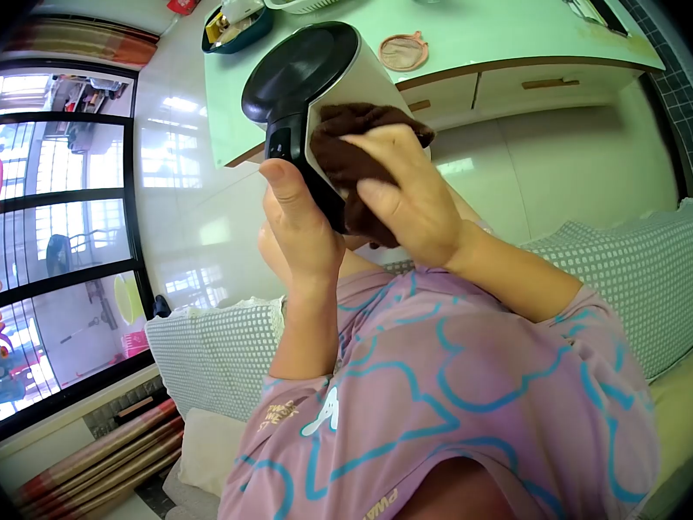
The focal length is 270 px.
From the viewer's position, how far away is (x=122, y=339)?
1.574 m

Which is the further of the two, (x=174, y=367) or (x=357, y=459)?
(x=174, y=367)

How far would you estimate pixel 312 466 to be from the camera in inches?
6.62

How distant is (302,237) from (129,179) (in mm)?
1983

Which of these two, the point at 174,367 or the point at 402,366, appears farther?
the point at 174,367

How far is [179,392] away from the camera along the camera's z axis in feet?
2.954

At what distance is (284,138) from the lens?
0.553 feet

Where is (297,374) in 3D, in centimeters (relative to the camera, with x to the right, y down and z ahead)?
(-6.0, 13.9, 29.9)

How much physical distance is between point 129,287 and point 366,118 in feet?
6.590

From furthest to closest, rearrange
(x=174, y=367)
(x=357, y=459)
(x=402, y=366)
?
(x=174, y=367) > (x=402, y=366) > (x=357, y=459)

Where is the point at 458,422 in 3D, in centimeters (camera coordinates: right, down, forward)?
(8.6, 12.3, 16.1)

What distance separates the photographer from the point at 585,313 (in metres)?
0.192

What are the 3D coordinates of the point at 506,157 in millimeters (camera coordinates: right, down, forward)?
(532, -344, 719)

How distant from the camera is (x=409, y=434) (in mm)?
168

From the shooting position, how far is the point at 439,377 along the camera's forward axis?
20.2 cm

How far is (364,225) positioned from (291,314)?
0.395ft

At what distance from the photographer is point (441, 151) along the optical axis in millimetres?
794

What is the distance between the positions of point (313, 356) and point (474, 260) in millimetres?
203

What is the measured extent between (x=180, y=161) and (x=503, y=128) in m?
4.500

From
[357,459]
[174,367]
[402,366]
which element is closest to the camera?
[357,459]

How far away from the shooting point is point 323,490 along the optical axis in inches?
5.62

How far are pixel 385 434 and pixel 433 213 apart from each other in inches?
6.89
